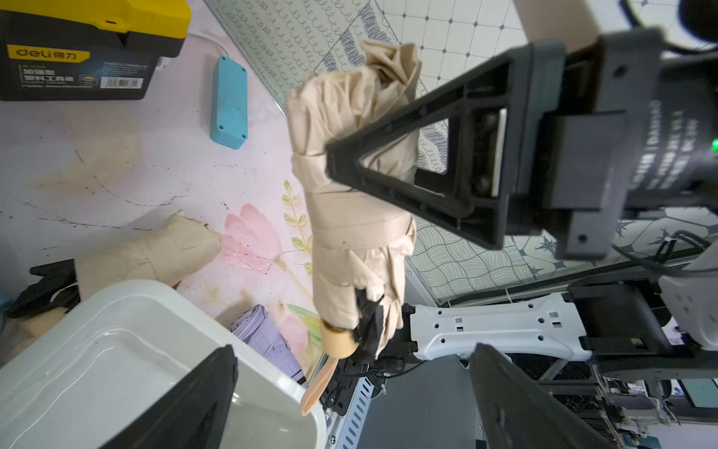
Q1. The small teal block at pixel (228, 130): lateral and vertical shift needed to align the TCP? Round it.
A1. Left: 20 cm, up: 2 cm.

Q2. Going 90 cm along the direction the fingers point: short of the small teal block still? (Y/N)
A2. N.

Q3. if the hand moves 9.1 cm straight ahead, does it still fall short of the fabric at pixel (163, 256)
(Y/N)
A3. Y.

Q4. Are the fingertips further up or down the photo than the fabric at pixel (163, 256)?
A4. Down.

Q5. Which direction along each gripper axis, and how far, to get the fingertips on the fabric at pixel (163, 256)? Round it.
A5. Left: 20 cm, down: 7 cm, forward: 16 cm.

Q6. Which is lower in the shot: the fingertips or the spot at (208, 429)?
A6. The spot at (208, 429).

